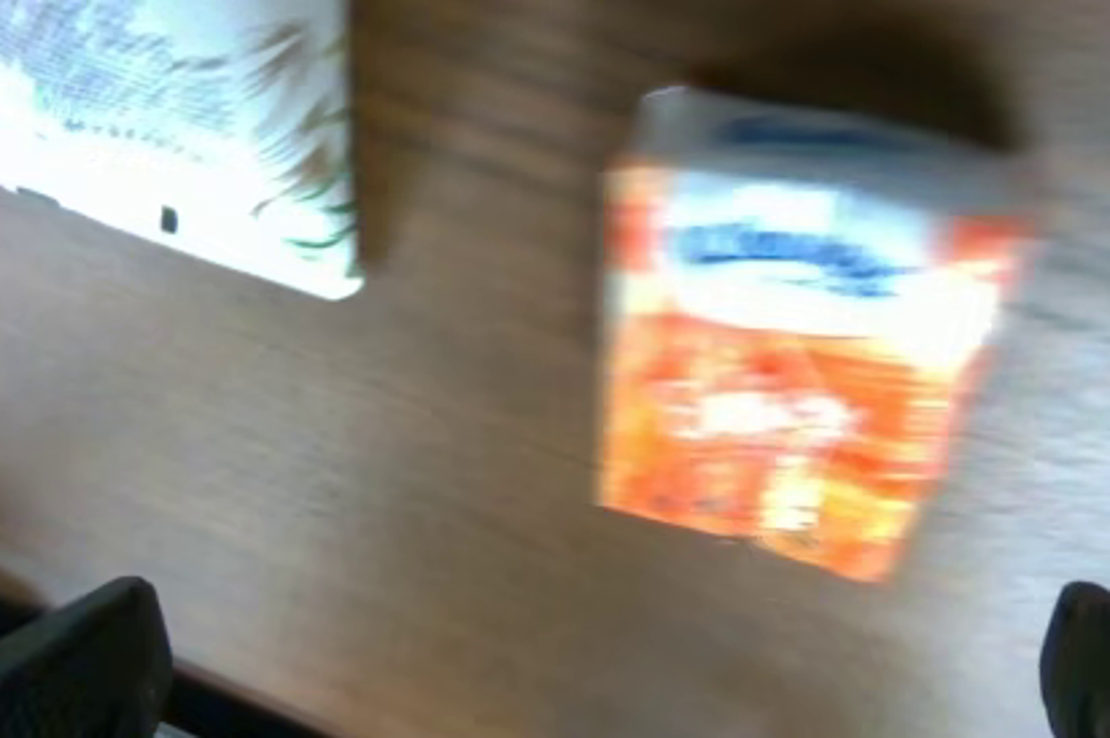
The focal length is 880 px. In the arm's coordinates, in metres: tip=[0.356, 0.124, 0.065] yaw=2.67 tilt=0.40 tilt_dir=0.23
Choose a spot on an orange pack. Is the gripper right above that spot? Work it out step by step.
Orange pack: pixel (814, 230)
Going straight down, the gripper lands at: (695, 356)
Gap right in the picture ≈ 0.014 m
Gap up in the picture ≈ 0.024 m
Picture right, in the arm's axes = (cos(yaw), sin(yaw)) = (cos(2.67), sin(2.67)) = (-0.891, 0.454)
Picture up, in the arm's axes = (-sin(yaw), cos(yaw)) = (-0.454, -0.891)
Move = gap right · picture right + gap up · picture up = 0.014 · (-0.891, 0.454) + 0.024 · (-0.454, -0.891) = (-0.023, -0.015) m
New position = tip + move = (0.356, 0.124) + (-0.023, -0.015) = (0.333, 0.109) m
Distance to move = √((-0.023)² + (-0.015)²) = 0.027 m
Lined up (within 0.02 m)? 0.027 ≥ 0.02, so no
